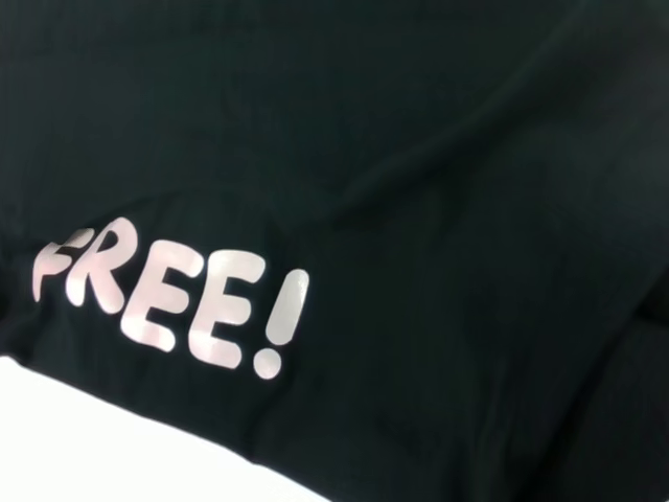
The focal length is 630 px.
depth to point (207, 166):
13 inches
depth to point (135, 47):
14 inches
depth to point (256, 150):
12 inches
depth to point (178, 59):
13 inches
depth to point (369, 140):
11 inches
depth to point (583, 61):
9 inches
